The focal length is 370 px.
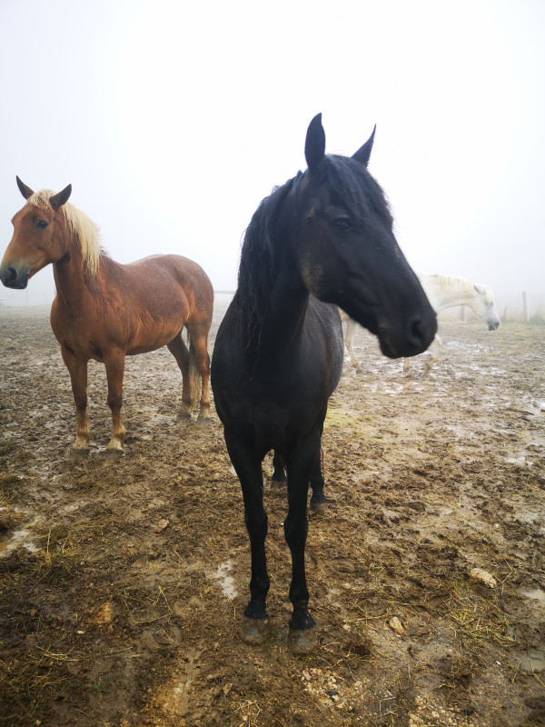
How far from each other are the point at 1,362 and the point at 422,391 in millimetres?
7922

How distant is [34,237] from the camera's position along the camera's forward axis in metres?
3.34

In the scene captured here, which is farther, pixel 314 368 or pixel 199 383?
pixel 199 383

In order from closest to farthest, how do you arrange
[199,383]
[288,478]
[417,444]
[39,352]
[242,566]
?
[288,478] < [242,566] < [417,444] < [199,383] < [39,352]

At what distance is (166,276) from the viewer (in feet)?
15.5

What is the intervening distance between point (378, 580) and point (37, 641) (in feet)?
6.34

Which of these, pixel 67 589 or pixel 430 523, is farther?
pixel 430 523

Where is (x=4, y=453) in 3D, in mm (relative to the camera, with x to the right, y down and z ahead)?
(-2749, 929, 3785)

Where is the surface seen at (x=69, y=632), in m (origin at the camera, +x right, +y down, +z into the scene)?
(-1.08, 1.43, 1.95)

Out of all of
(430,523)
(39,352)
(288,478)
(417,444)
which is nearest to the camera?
(288,478)

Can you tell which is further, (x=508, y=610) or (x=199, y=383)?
(x=199, y=383)

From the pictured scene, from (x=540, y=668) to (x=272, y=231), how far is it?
2474 millimetres

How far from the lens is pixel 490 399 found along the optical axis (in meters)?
5.80

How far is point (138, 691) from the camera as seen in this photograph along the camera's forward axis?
167 centimetres

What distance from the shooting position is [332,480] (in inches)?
139

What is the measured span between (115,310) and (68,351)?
643 millimetres

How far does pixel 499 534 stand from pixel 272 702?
2.05m

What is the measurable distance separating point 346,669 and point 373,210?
213 cm

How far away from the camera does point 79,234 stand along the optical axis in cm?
363

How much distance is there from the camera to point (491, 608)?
2.14m

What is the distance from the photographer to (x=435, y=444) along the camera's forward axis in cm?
430

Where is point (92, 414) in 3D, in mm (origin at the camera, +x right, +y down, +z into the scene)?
(-2448, 697, 5000)

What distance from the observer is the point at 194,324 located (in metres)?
5.05
